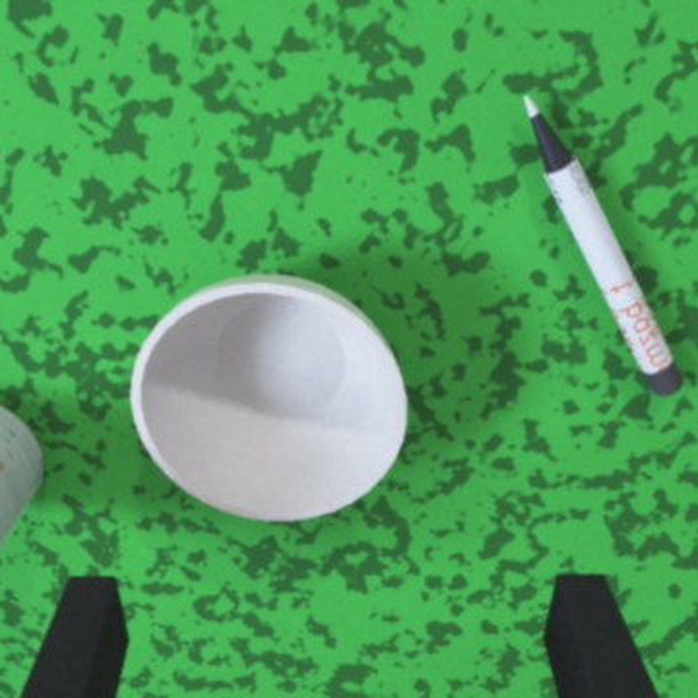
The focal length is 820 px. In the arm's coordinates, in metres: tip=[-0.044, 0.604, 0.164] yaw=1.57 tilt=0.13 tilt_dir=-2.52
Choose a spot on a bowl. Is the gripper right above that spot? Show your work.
Bowl: at (270, 398)
Where the gripper would land: (359, 328)
Error right in the picture ~ -0.032 m
Error up in the picture ~ -0.043 m
Picture right, in the arm's axes = (cos(yaw), sin(yaw)) = (cos(1.57), sin(1.57)) = (0.001, 1.000)
Picture up, in the arm's axes = (-sin(yaw), cos(yaw)) = (-1.000, 0.001)
Move = error right * picture right + error up * picture up = -0.032 * (0.001, 1.000) + (-0.043) * (-1.000, 0.001) = (0.043, -0.032) m
Target = tip + move = (-0.044, 0.604) + (0.043, -0.032) = (-0.001, 0.572) m
Length of the move = sqrt(0.043**2 + (-0.032)**2) = 0.054 m
Lined up (within 0.02 m)? 0.054 >= 0.02, so no
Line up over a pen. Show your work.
Pen: at (605, 256)
Where the gripper would land: (359, 328)
Error right in the picture ~ 0.076 m
Error up in the picture ~ 0.016 m
Picture right, in the arm's axes = (cos(yaw), sin(yaw)) = (cos(1.57), sin(1.57)) = (0.001, 1.000)
Picture up, in the arm's axes = (-sin(yaw), cos(yaw)) = (-1.000, 0.001)
Move = error right * picture right + error up * picture up = 0.076 * (0.001, 1.000) + 0.016 * (-1.000, 0.001) = (-0.016, 0.076) m
Target = tip + move = (-0.044, 0.604) + (-0.016, 0.076) = (-0.060, 0.680) m
Length of the move = sqrt((-0.016)**2 + 0.076**2) = 0.078 m
Lined up before the move (within 0.02 m)? 0.078 >= 0.02, so no
